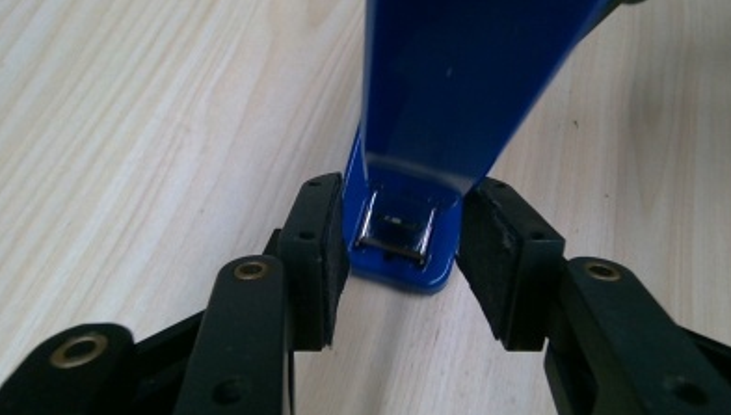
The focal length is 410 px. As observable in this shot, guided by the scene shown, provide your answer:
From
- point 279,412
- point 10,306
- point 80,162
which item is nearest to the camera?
point 279,412

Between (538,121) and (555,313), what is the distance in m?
0.146

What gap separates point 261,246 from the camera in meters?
0.158

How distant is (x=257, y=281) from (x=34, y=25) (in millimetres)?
205

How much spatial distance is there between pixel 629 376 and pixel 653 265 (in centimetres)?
15.4

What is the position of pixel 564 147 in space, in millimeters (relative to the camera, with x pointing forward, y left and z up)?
(188, -94, 28)

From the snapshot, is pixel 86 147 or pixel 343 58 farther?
pixel 343 58

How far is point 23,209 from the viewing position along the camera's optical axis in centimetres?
15.7

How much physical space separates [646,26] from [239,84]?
0.741 feet

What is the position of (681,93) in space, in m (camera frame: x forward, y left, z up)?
(0.207, -0.167, 0.060)

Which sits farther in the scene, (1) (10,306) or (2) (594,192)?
(2) (594,192)

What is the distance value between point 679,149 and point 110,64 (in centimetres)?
27.3

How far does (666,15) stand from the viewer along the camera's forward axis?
0.753 ft

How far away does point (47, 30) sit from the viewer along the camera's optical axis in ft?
0.617

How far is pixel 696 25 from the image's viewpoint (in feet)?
0.750

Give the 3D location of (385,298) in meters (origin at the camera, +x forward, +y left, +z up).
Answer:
(0.155, -0.008, -0.035)

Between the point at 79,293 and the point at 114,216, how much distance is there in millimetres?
30

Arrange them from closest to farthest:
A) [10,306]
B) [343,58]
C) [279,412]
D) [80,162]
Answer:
[279,412] < [10,306] < [80,162] < [343,58]

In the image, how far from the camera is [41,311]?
0.144m

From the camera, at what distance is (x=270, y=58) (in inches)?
7.58

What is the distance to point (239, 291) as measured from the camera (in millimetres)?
64

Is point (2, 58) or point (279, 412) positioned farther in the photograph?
point (2, 58)

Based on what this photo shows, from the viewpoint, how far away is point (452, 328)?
0.501 feet
